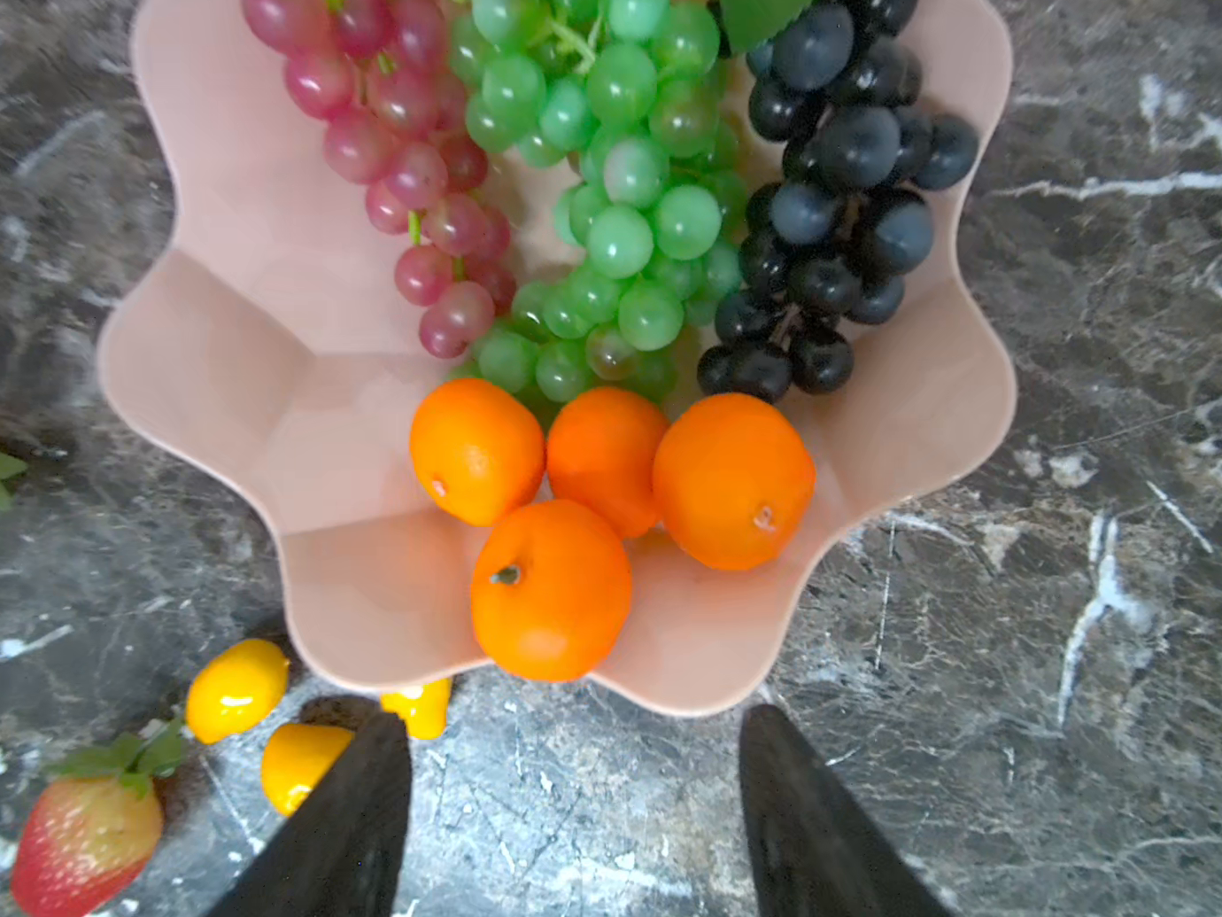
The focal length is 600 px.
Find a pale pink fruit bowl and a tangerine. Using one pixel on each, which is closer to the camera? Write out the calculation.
Pale pink fruit bowl: pixel (267, 368), depth ≈ 18.9 cm
Tangerine: pixel (733, 463), depth ≈ 15.2 cm
Comparison: 15.2 < 18.9
Closer: tangerine
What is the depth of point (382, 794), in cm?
8.2
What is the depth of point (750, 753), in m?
0.090
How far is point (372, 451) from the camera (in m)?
0.195
